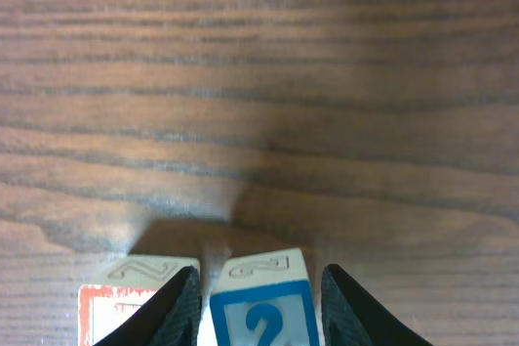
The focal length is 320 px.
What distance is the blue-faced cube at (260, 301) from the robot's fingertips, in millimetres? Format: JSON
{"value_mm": 8}

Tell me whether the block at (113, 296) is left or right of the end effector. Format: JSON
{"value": "left"}

